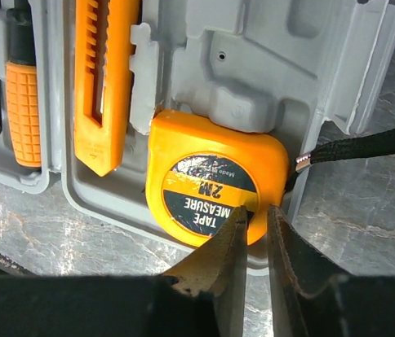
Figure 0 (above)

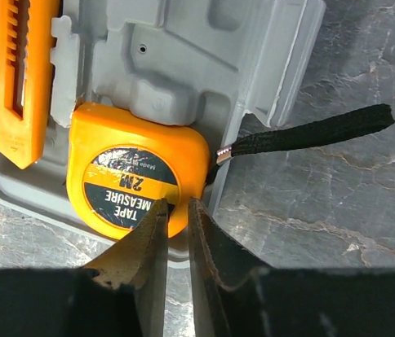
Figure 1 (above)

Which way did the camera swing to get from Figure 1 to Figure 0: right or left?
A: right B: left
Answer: B
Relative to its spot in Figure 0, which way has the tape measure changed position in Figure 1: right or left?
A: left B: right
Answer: A
